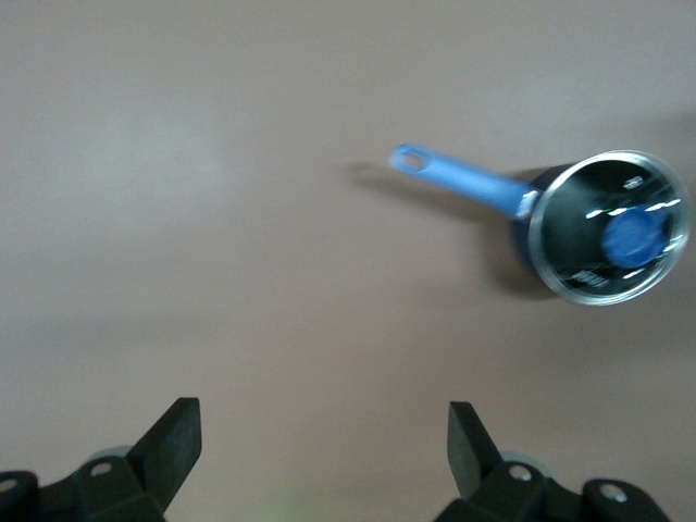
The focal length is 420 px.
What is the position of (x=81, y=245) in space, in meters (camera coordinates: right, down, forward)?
(-0.359, -0.027, 0.555)

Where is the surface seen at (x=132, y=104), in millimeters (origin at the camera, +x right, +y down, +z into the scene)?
(-273, -201, 521)

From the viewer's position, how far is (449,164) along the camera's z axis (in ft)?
1.461

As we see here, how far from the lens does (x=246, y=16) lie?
1.651 ft

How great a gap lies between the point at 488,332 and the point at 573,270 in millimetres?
145

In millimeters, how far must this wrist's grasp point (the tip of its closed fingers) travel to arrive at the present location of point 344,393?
450

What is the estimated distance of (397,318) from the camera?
578mm

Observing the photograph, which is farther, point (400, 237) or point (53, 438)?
point (53, 438)

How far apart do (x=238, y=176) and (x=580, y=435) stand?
1.989ft

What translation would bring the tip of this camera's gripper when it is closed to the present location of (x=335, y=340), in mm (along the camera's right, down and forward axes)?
(-12, 42, 420)

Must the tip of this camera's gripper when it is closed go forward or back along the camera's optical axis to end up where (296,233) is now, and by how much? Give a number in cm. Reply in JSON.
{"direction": "forward", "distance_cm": 39.1}

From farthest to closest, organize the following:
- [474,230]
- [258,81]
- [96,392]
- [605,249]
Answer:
[96,392] → [474,230] → [258,81] → [605,249]

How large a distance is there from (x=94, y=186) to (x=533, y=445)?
0.707 metres

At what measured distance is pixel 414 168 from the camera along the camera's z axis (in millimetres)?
450

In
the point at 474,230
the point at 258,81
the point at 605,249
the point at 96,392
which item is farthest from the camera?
the point at 96,392

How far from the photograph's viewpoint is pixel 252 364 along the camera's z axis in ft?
1.934

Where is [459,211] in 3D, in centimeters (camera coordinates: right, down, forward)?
(14.1, -7.1, 55.1)

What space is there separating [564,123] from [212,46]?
448mm

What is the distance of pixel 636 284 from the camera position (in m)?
0.489

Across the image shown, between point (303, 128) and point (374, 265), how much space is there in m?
0.198

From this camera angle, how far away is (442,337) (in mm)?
584

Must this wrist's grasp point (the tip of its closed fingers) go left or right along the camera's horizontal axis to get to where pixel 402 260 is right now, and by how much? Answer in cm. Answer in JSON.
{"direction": "right", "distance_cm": 7.9}

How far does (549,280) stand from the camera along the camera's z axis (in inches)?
19.33

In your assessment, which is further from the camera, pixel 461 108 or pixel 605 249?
pixel 461 108

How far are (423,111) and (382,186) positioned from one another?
4.16 inches

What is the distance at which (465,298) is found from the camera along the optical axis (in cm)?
57.4

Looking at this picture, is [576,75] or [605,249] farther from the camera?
[576,75]
